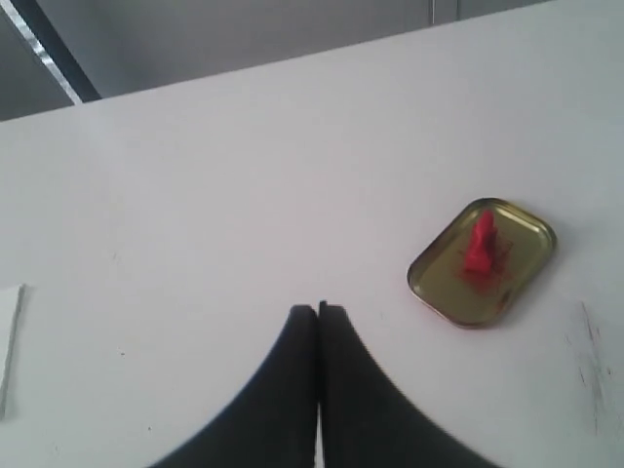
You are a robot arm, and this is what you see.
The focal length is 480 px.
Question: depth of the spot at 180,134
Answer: 625mm

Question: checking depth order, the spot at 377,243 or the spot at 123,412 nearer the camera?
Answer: the spot at 123,412

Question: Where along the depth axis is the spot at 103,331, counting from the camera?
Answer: 453mm

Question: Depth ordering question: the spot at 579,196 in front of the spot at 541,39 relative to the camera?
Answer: yes

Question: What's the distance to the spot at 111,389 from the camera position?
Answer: 415mm

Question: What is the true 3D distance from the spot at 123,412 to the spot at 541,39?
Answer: 631mm

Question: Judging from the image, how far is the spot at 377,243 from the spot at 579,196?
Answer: 194mm

